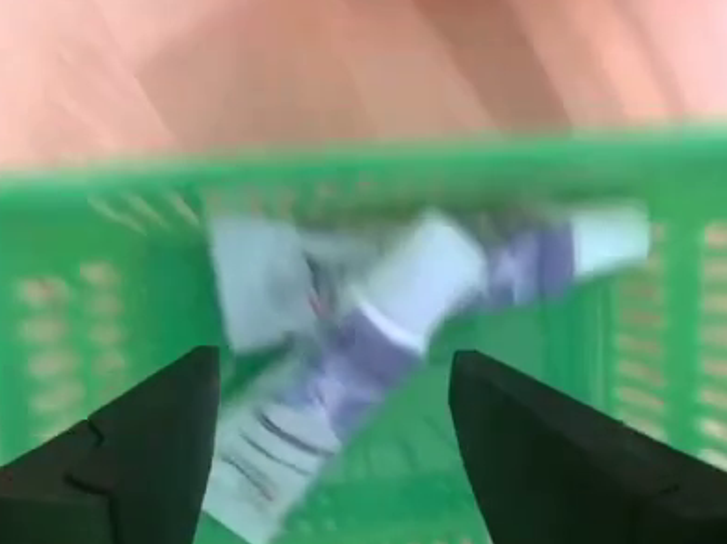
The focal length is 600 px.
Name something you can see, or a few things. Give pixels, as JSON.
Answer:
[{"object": "green bin", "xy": [8, 303]}]

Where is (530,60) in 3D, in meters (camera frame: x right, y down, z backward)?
(0.042, -0.054, -0.160)

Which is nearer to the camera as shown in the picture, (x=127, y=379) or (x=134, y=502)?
(x=134, y=502)

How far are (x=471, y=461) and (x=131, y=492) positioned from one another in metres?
0.057

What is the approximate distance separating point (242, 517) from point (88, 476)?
9.4 centimetres

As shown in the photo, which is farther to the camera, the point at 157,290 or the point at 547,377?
the point at 547,377

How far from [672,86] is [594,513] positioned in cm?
13.6

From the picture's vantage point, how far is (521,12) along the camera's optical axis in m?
0.158

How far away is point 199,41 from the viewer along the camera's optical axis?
0.146 m

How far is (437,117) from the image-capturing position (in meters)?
0.158

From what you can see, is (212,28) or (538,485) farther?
(212,28)

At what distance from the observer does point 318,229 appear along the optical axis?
135 millimetres

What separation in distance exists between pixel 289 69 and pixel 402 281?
67mm

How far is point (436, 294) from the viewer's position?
118 millimetres

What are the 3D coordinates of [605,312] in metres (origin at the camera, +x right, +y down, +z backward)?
(0.064, 0.011, -0.170)

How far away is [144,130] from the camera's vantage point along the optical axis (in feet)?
0.477

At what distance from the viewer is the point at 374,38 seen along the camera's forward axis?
0.153 m

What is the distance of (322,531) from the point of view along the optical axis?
0.163 metres
